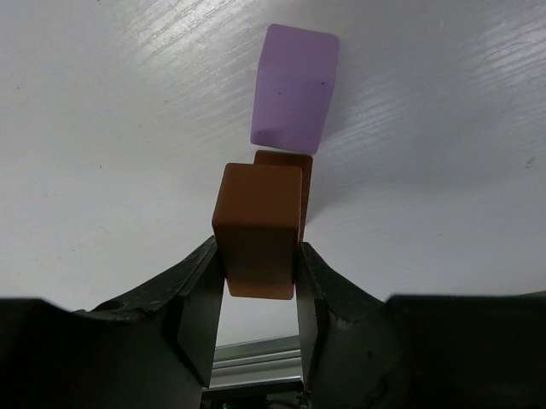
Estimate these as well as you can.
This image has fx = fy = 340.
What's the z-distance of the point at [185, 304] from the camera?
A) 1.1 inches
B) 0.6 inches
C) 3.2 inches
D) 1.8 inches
C)
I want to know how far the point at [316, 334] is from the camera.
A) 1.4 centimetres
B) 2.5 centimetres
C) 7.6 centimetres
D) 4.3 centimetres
C)
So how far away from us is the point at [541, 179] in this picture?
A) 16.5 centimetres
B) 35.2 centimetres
A)
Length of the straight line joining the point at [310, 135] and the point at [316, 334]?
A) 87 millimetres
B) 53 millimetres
A)
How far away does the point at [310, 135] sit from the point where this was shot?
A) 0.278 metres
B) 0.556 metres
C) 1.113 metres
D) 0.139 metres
D)
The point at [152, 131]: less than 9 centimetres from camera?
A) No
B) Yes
A)
